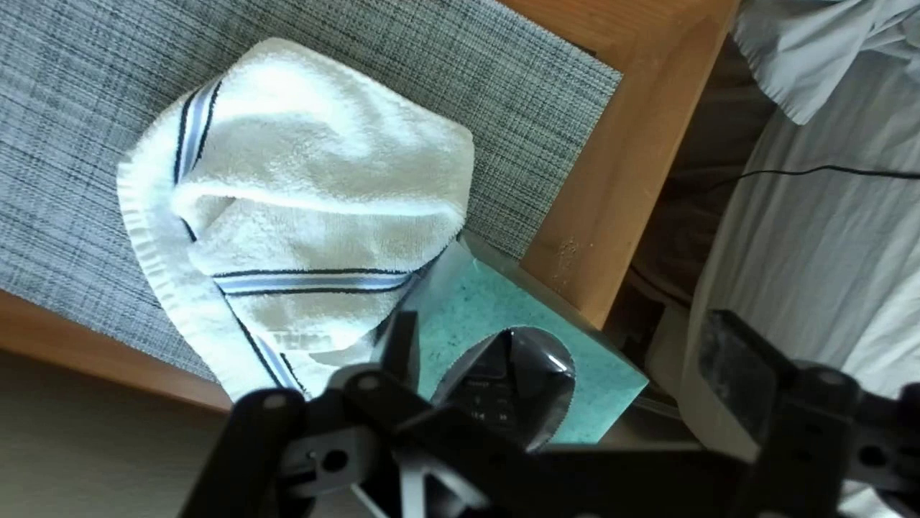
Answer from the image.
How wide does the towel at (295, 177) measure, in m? 0.188 m
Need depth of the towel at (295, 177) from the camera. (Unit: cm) 33.1 cm
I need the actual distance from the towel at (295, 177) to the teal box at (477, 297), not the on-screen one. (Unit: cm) 15.2 cm
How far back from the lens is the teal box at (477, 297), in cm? 25.6 cm
